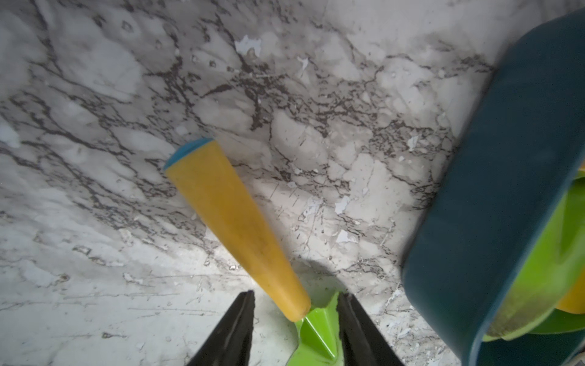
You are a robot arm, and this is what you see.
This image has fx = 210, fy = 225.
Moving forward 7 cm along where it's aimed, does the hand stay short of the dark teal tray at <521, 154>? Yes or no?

No

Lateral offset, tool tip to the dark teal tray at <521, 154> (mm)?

129 to the right

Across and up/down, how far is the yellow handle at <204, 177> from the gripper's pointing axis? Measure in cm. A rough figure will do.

4 to the left / 5 up

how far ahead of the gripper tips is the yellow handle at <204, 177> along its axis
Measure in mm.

16

